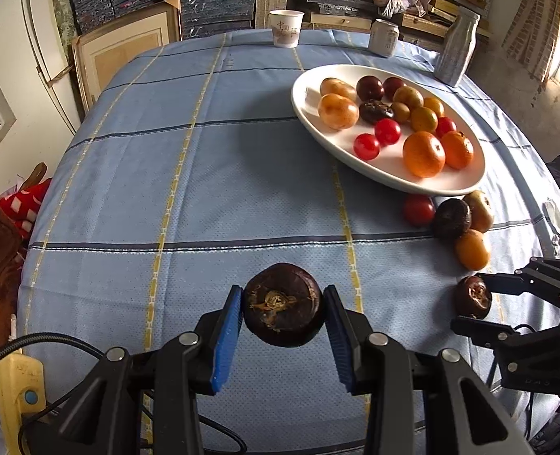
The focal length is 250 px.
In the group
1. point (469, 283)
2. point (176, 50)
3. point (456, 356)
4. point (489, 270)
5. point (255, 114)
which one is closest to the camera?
point (456, 356)

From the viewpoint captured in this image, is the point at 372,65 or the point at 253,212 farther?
the point at 372,65

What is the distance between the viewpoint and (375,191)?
22.7cm

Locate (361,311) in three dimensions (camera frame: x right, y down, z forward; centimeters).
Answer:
(6.0, 6.2, 17.0)

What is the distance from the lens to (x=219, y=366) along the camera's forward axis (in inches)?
2.78

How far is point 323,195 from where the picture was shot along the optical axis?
22.3 centimetres

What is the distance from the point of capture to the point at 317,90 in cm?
28.4

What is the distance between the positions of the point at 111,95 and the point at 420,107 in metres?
0.49

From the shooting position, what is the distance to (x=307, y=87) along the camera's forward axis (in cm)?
27.2

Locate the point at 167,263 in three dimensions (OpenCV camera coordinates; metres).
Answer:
(-0.090, 0.029, 0.185)

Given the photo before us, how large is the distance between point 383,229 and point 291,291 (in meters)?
0.13

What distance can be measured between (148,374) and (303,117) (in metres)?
0.23

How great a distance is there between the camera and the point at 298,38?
42.9cm

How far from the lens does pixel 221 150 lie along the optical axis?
0.822ft

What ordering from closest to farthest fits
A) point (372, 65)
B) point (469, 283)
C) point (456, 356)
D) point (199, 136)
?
point (456, 356), point (469, 283), point (199, 136), point (372, 65)

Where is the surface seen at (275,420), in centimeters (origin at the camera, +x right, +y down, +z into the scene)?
(-0.3, 12.8, 12.8)

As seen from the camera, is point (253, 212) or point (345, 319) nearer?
point (345, 319)

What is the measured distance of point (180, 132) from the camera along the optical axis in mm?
268

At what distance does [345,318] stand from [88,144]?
368 mm

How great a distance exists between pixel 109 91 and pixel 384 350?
528mm

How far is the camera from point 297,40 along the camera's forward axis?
429mm

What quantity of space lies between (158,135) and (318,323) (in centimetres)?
27.8
